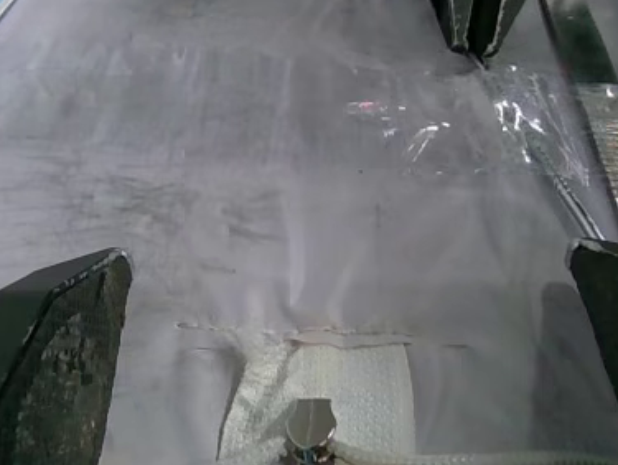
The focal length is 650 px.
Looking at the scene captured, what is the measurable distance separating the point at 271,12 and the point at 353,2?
0.022 metres

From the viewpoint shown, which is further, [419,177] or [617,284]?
[419,177]

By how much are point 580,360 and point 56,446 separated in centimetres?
7.7

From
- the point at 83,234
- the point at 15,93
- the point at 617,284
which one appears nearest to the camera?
the point at 617,284

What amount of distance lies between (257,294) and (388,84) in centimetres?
6.1

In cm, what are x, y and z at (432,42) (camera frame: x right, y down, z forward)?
(3.0, -4.6, 15.5)

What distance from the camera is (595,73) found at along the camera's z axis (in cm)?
14.9

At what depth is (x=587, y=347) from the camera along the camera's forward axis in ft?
0.345

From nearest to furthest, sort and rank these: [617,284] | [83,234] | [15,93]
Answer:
[617,284] < [83,234] < [15,93]

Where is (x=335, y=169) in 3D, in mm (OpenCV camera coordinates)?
(5, -13, 129)

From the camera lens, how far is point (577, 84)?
5.74 inches

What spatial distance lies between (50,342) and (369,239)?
63 millimetres

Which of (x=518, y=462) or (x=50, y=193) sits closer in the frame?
(x=518, y=462)

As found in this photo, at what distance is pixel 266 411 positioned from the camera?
0.098 metres

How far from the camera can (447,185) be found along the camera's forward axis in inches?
4.96

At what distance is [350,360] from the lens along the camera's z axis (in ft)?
0.338

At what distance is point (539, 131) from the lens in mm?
135

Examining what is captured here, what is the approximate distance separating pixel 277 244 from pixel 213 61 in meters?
0.056

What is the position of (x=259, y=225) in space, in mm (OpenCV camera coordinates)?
(-9, -1, 120)

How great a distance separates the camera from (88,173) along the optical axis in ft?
0.415

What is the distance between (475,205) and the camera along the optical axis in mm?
123

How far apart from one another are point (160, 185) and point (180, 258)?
1.8 centimetres

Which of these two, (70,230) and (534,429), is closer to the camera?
(534,429)
